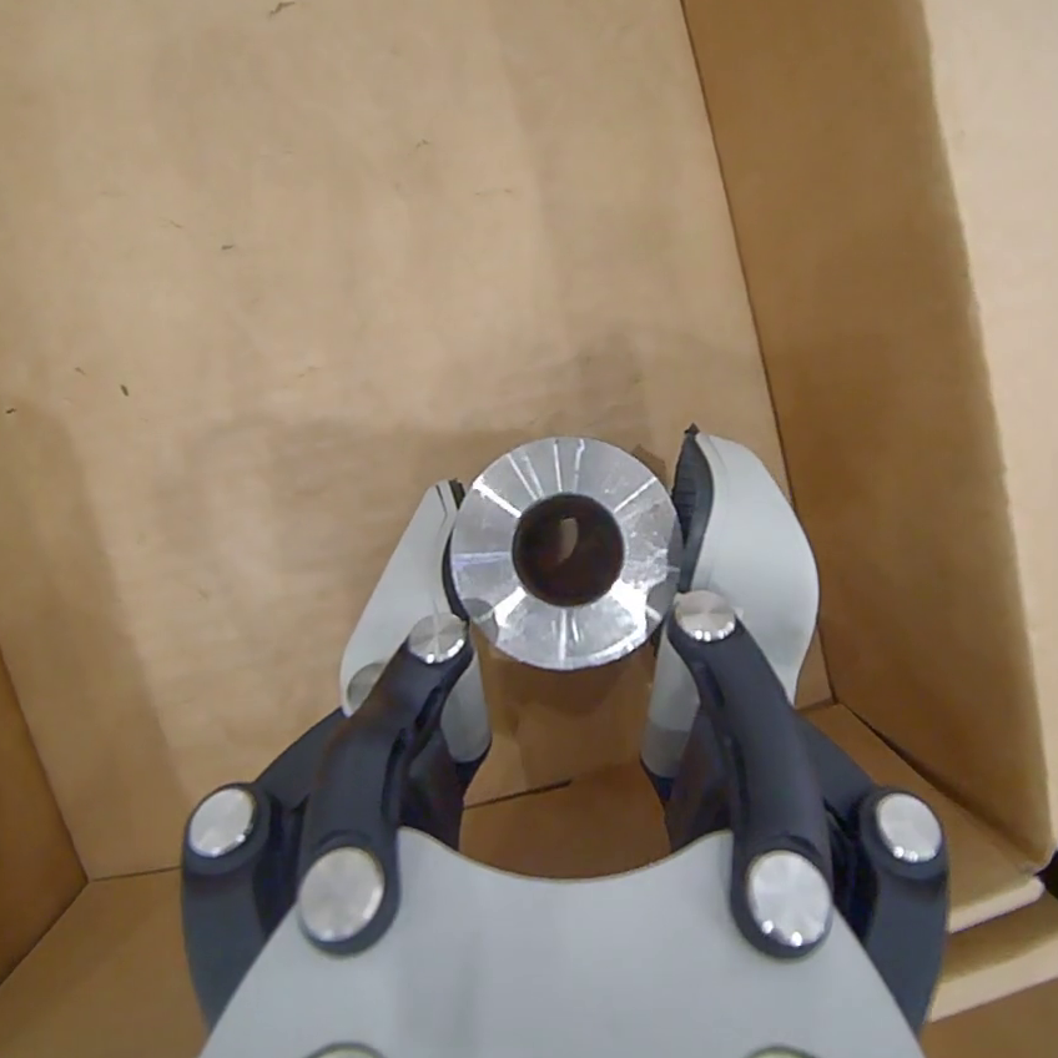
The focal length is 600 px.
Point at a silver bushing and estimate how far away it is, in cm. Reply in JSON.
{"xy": [562, 615], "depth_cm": 10.0}
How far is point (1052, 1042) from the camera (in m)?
0.113
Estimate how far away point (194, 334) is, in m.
0.140
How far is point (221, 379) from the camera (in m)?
0.141
